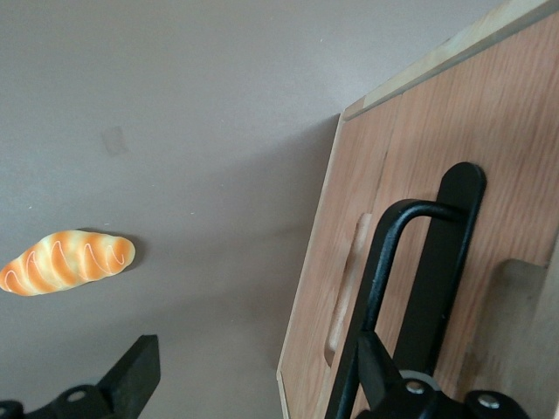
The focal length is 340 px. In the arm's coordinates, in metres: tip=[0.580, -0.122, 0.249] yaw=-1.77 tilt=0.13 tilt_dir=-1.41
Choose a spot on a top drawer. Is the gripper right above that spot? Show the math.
Top drawer: pixel (419, 262)
Where the gripper would land: (247, 234)
Gap right in the picture: about 0.080 m
Gap up in the picture: about 0.027 m (measured parallel to the ground, though from here the point appears below the landing spot)
Picture right, in the arm's axes = (cos(yaw), sin(yaw)) = (cos(-1.77), sin(-1.77)) = (-0.198, -0.980)
Picture up, in the arm's axes = (-sin(yaw), cos(yaw)) = (0.980, -0.198)
Move = gap right * picture right + gap up * picture up = 0.080 * (-0.198, -0.980) + 0.027 * (0.980, -0.198) = (0.011, -0.084) m
Target = tip + move = (0.580, -0.122) + (0.011, -0.084) = (0.591, -0.206) m
Length of the move = sqrt(0.011^2 + (-0.084)^2) = 0.085 m
Lined up (within 0.02 m)? 0.085 >= 0.02, so no
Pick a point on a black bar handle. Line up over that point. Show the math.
Black bar handle: pixel (374, 294)
Where the gripper would land: (247, 234)
Gap right in the picture: about 0.049 m
Gap up in the picture: about 0.019 m (measured parallel to the ground, though from here the point appears below the landing spot)
Picture right, in the arm's axes = (cos(yaw), sin(yaw)) = (cos(-1.77), sin(-1.77)) = (-0.198, -0.980)
Picture up, in the arm's axes = (-sin(yaw), cos(yaw)) = (0.980, -0.198)
Move = gap right * picture right + gap up * picture up = 0.049 * (-0.198, -0.980) + 0.019 * (0.980, -0.198) = (0.009, -0.052) m
Target = tip + move = (0.580, -0.122) + (0.009, -0.052) = (0.589, -0.174) m
Length of the move = sqrt(0.009^2 + (-0.052)^2) = 0.053 m
Lined up already (within 0.02 m)? 0.053 >= 0.02, so no
